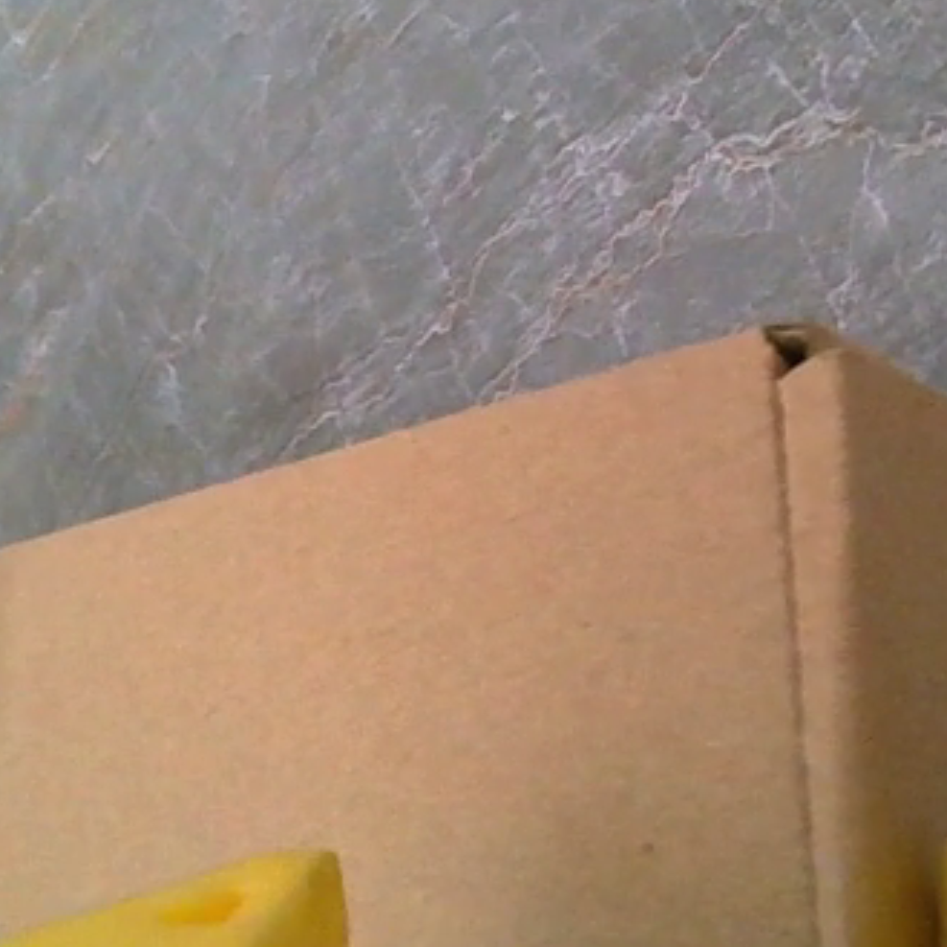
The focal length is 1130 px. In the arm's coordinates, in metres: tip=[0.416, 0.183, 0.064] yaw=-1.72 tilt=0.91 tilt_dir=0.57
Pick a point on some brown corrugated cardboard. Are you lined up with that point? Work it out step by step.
Brown corrugated cardboard: at (628, 672)
Spot straight below the gripper: (658, 892)
Error right in the image ~ -0.003 m
Error up in the image ~ 0.018 m
Image right, in the arm's axes = (cos(yaw), sin(yaw)) = (cos(-1.72), sin(-1.72)) = (-0.149, -0.989)
Image up, in the arm's axes = (-sin(yaw), cos(yaw)) = (0.989, -0.149)
Move = error right * image right + error up * image up = -0.003 * (-0.149, -0.989) + 0.018 * (0.989, -0.149) = (0.018, 0.000) m
New position = tip + move = (0.416, 0.183) + (0.018, 0.000) = (0.434, 0.183) m
Distance to move = sqrt(0.018**2 + 0.000**2) = 0.018 m
Lined up (within 0.02 m)? 0.018 < 0.02, so yes
